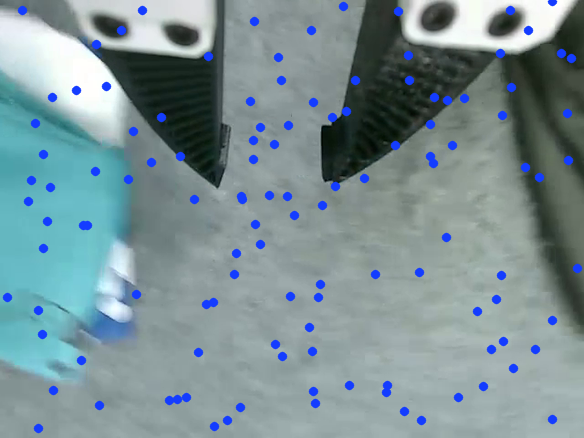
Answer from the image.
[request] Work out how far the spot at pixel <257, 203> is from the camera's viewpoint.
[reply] 243 millimetres
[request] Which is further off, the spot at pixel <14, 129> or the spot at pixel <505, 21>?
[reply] the spot at pixel <14, 129>
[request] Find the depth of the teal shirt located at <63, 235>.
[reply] 182 millimetres
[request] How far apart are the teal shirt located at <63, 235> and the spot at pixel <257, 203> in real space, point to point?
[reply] 101 millimetres
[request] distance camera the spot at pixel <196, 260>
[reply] 244 millimetres
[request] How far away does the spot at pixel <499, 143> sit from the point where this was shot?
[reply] 253 millimetres
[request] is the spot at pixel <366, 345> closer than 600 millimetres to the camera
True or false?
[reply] true
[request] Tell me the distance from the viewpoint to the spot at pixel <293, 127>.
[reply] 240 millimetres
